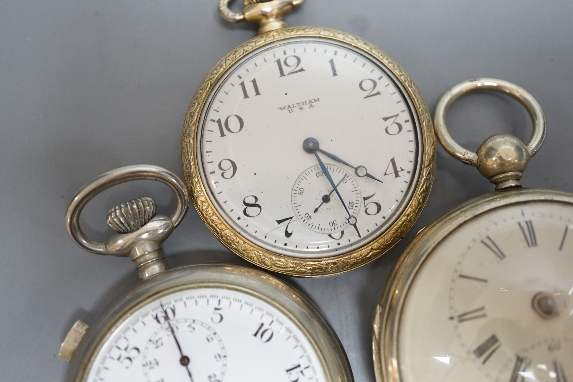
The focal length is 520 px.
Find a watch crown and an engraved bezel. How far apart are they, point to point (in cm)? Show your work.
Watch crown: pixel (131, 214), depth ≈ 9.9 cm
Engraved bezel: pixel (291, 260), depth ≈ 10.2 cm
Difference across the image ≈ 3.2 cm
Depth difference = 10.2 − 9.9 = 0.3 cm
Distance = √(difference across the image² + depth difference²) = √(3.2² + 0.3²) = 3.2 cm
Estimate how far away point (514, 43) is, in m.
0.116
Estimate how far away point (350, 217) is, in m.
0.103
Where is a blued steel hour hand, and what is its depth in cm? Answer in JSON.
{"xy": [357, 169], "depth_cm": 10.3}
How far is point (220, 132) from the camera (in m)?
0.105
